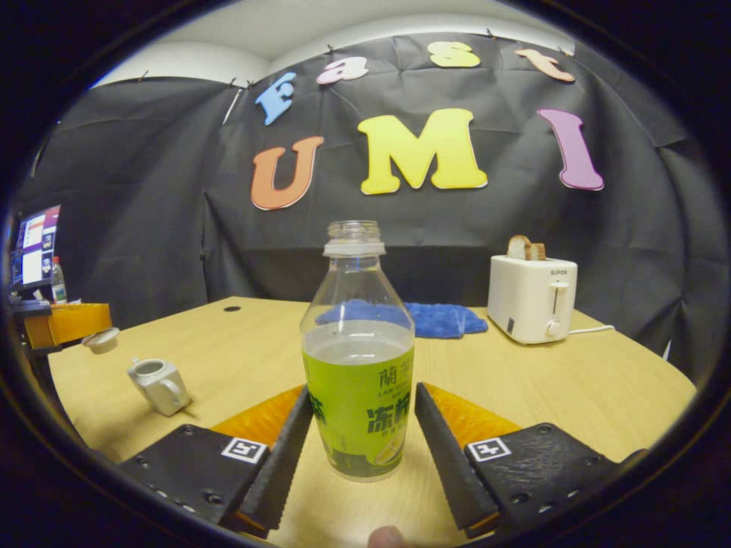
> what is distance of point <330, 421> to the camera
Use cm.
11.1
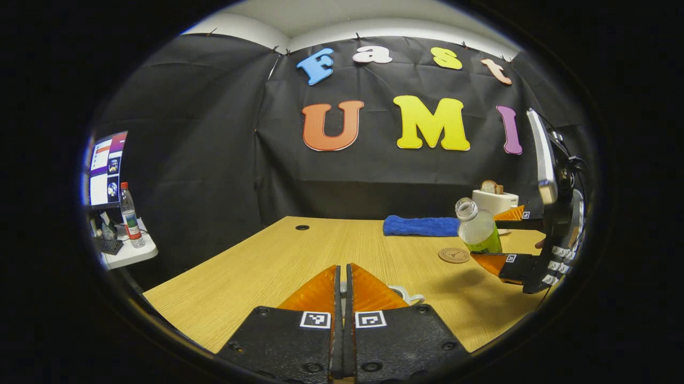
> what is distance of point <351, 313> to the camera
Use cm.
7.5
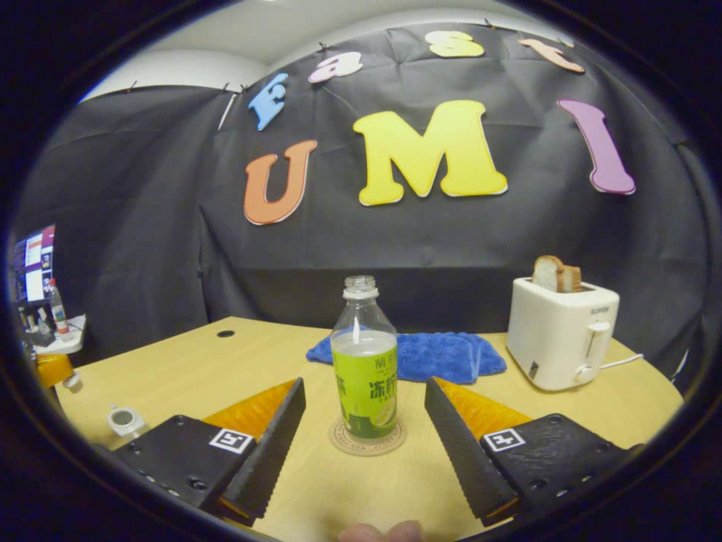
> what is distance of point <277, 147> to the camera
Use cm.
74.8
